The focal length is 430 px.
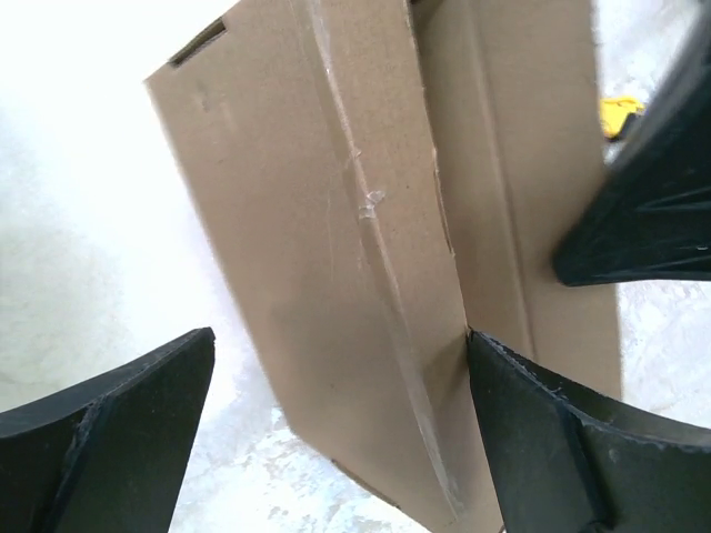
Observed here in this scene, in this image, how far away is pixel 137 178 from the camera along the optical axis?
0.292 meters

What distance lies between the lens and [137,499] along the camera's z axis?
0.097m

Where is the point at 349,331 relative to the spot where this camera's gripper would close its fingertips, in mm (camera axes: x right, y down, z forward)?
(4, -3, 1)

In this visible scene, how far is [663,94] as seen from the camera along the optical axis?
11.0 centimetres

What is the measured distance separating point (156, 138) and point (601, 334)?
11.55 inches

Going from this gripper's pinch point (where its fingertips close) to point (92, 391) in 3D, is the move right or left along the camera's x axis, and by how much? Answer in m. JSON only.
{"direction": "left", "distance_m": 0.049}

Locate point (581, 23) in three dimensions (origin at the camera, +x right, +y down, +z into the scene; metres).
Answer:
(0.057, -0.064, 0.112)

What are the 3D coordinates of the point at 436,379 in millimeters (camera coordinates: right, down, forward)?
(23, 34, 136)

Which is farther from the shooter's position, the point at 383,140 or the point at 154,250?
the point at 154,250

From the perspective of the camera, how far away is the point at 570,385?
9.6cm

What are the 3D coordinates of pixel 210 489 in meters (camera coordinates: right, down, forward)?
(-0.092, 0.133, 0.261)

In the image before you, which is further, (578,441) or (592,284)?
(592,284)

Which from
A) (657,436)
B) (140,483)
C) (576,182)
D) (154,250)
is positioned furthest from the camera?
(154,250)

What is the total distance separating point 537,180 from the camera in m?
0.136

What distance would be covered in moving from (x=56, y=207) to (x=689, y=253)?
0.340 metres

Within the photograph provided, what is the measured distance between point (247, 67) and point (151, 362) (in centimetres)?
8.4

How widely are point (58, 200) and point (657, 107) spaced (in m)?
0.329

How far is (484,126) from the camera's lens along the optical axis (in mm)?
138

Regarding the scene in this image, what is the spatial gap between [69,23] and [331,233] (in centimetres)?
31.8

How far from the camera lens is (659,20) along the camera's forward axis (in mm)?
342

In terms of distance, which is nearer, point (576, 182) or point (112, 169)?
point (576, 182)

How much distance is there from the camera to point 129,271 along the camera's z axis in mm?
280

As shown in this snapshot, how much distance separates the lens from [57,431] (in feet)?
0.233

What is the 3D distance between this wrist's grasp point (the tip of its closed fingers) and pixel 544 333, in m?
0.077

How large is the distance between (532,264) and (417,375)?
0.057 meters

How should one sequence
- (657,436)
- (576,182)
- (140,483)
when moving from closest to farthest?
(657,436) → (140,483) → (576,182)

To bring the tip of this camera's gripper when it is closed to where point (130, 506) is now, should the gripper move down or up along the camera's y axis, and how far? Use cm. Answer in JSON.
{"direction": "down", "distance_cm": 2.8}
